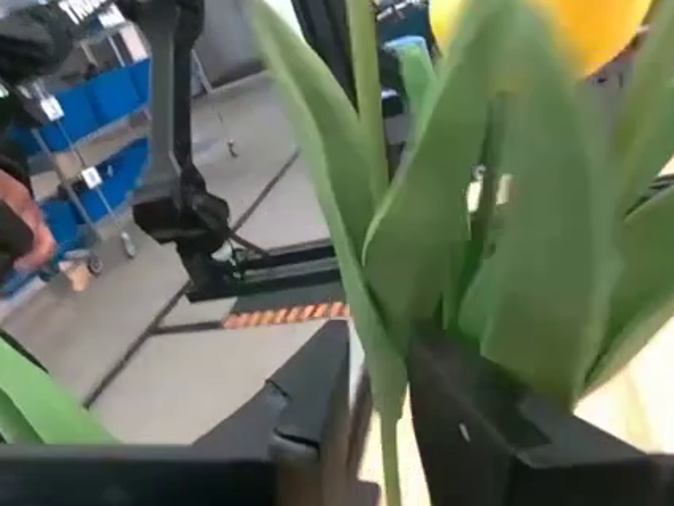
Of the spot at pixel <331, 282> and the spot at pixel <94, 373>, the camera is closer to the spot at pixel <331, 282>.
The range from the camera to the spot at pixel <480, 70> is 7 centimeters.
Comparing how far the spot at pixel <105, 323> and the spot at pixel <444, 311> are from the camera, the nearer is the spot at pixel <444, 311>.
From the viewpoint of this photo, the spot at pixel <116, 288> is 307 centimeters away.
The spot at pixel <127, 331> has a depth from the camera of 255 centimeters.
